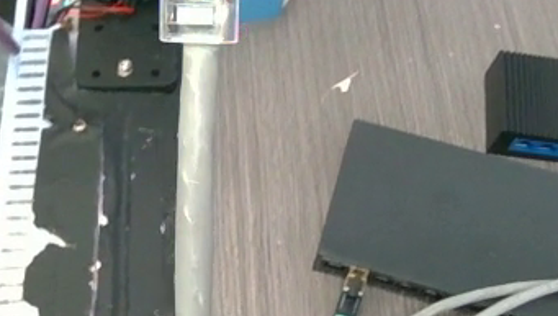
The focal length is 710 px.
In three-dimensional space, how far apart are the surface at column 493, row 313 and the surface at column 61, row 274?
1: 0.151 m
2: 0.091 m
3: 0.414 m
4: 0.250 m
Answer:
4
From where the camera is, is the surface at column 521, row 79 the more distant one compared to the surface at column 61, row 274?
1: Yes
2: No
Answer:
1
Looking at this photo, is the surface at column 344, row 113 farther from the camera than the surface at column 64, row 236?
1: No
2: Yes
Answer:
2
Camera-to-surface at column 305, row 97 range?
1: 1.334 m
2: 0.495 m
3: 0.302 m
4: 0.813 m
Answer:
2
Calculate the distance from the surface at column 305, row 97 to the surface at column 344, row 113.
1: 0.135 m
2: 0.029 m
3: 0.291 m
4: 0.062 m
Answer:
2
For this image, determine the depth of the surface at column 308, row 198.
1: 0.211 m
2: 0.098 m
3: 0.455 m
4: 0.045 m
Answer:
3
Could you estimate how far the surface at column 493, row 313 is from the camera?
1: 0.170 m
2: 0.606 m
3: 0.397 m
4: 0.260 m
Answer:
3
